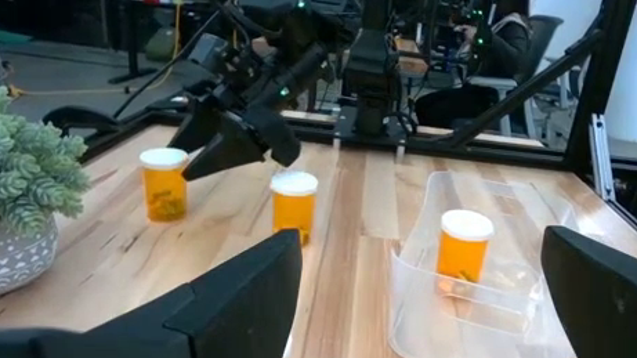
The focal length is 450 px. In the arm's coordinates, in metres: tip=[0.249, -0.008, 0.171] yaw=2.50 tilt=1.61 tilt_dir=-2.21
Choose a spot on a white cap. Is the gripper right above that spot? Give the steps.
White cap: at (467, 225)
Spot straight below the gripper: below the image
Offset right in the image ≈ 0.074 m
Offset up in the image ≈ 0.256 m
Image right, in the arm's axes = (cos(yaw), sin(yaw)) = (cos(2.50), sin(2.50)) = (-0.801, 0.598)
Image up, in the arm's axes = (-sin(yaw), cos(yaw)) = (-0.598, -0.801)
Move = offset right × image right + offset up × image up = 0.074 × (-0.801, 0.598) + 0.256 × (-0.598, -0.801) = (-0.212, -0.161) m
New position = tip + move = (0.249, -0.008) + (-0.212, -0.161) = (0.037, -0.169) m
Length of the move = √((-0.212)² + (-0.161)²) = 0.266 m
Lined up (within 0.02 m)? 0.266 ≥ 0.02, so no
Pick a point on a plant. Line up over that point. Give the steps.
Plant: at (13, 177)
Spot straight below the gripper: below the image
Offset right in the image ≈ -0.257 m
Offset up in the image ≈ 0.187 m
Image right, in the arm's axes = (cos(yaw), sin(yaw)) = (cos(2.50), sin(2.50)) = (-0.801, 0.598)
Image up, in the arm's axes = (-sin(yaw), cos(yaw)) = (-0.598, -0.801)
Move = offset right × image right + offset up × image up = -0.257 × (-0.801, 0.598) + 0.187 × (-0.598, -0.801) = (0.094, -0.303) m
New position = tip + move = (0.249, -0.008) + (0.094, -0.303) = (0.343, -0.311) m
Length of the move = √(0.094² + (-0.303)²) = 0.317 m
Already lined up (within 0.02 m)? 0.317 ≥ 0.02, so no
